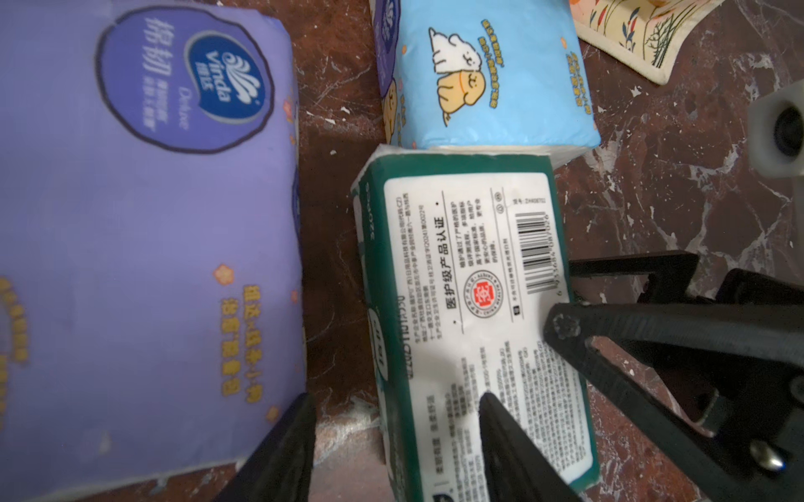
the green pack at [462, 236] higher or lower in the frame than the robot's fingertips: higher
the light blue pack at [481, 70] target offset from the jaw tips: 1.4 in to the right, 3.8 in up, 3.0 in forward
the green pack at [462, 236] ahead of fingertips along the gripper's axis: 1.5 in
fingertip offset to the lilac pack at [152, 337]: 2.6 in to the left, 1.4 in up, 0.2 in back
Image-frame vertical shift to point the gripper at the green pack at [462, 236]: up
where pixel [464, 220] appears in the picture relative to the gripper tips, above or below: above
